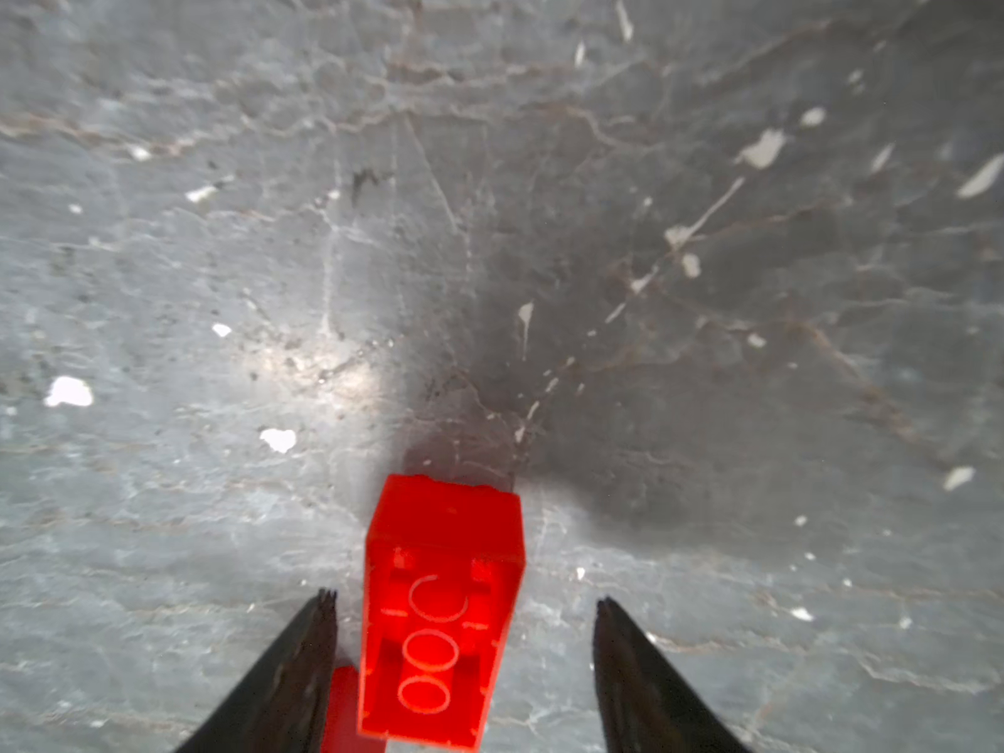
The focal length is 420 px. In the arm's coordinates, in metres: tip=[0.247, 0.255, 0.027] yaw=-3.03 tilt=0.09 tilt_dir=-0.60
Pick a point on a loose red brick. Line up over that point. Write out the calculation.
Loose red brick: at (442, 620)
Spot straight below the gripper: (471, 619)
Offset right in the picture ≈ -0.007 m
Offset up in the picture ≈ 0.005 m
Picture right, in the arm's axes = (cos(yaw), sin(yaw)) = (cos(-3.03), sin(-3.03)) = (-0.994, -0.111)
Picture up, in the arm's axes = (-sin(yaw), cos(yaw)) = (0.111, -0.994)
Move = offset right · picture right + offset up · picture up = -0.007 · (-0.994, -0.111) + 0.005 · (0.111, -0.994) = (0.008, -0.004) m
Target = tip + move = (0.247, 0.255) + (0.008, -0.004) = (0.255, 0.251) m
Length of the move = √(0.008² + (-0.004)²) = 0.009 m
Lined up before moving (within 0.02 m)? 0.009 < 0.02, so yes
